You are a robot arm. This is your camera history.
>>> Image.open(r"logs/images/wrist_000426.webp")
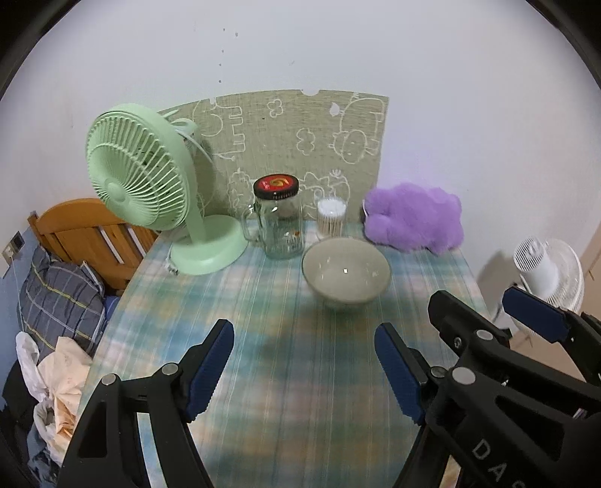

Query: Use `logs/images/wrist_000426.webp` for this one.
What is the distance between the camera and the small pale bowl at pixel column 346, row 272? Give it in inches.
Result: 14.1 in
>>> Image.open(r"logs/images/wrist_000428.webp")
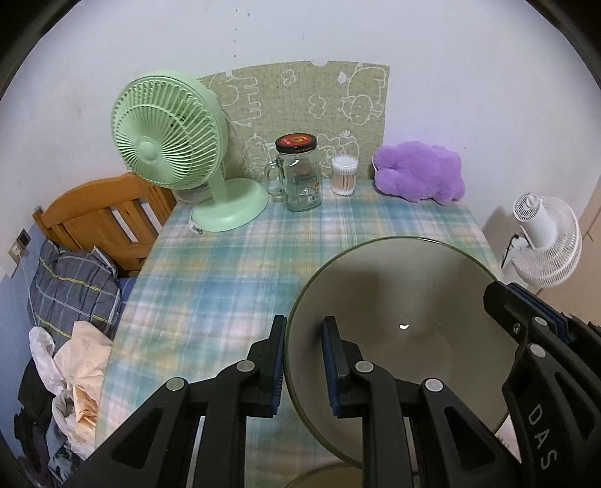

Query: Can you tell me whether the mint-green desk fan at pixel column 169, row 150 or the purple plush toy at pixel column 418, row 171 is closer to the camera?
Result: the mint-green desk fan
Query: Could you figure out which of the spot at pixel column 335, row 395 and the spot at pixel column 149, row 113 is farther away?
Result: the spot at pixel column 149, row 113
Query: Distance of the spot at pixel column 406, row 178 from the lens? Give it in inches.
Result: 16.5 in
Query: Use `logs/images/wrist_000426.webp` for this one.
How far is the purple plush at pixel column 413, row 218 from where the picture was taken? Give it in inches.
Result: 15.3 in
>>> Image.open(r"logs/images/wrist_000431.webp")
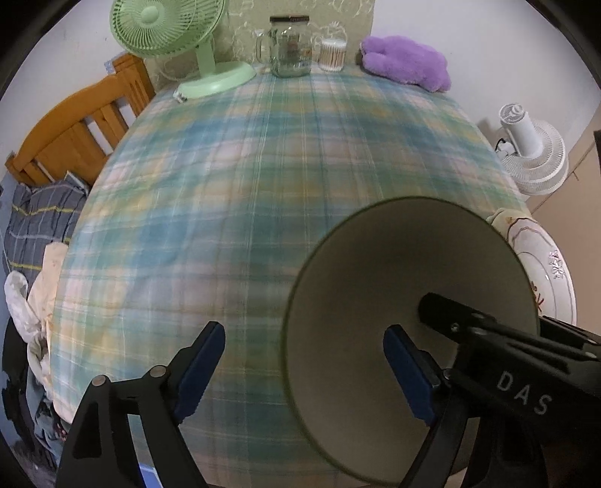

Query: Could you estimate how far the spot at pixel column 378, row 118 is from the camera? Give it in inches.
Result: 11.2 in
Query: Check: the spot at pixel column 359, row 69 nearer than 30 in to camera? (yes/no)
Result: yes
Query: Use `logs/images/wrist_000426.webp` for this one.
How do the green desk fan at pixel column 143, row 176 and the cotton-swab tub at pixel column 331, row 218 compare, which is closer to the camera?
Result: the green desk fan
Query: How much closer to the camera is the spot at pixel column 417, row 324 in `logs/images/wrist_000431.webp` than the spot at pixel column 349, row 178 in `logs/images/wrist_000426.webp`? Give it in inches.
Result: 12.3 in
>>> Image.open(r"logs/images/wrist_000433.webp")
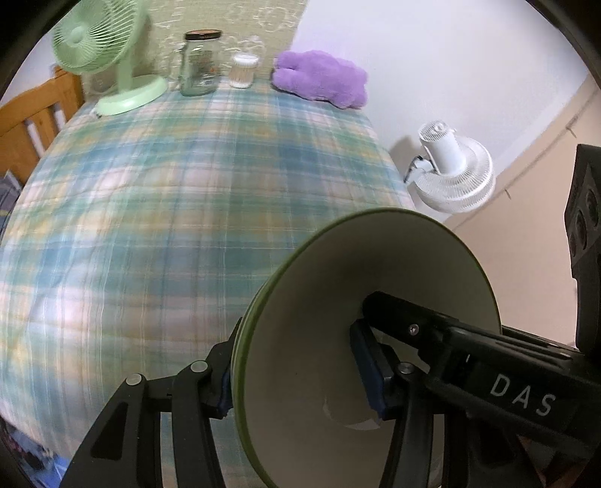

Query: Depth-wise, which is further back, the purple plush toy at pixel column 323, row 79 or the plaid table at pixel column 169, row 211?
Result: the purple plush toy
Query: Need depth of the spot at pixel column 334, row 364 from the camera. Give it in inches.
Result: 4.4 in
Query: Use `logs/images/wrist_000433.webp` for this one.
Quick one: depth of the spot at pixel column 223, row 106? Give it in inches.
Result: 13.0 in
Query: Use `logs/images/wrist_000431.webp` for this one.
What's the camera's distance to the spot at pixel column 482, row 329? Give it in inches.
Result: 2.8 in
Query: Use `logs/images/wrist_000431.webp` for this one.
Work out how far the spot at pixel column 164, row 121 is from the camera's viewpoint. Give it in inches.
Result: 11.2 in
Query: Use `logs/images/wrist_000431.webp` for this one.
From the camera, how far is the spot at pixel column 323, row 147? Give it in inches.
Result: 9.8 in
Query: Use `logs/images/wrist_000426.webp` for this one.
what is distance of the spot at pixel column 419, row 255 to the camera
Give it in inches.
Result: 16.7 in
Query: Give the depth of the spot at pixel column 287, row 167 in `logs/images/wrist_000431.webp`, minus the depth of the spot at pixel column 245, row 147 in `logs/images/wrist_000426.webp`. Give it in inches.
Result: -6.5 in
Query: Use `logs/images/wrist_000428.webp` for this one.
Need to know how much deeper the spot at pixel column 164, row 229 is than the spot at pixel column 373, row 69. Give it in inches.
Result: 5.1 in
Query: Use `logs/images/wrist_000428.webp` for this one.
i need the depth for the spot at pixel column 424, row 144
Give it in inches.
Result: 16.0 in
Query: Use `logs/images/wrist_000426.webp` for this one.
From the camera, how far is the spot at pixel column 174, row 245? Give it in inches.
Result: 16.9 in
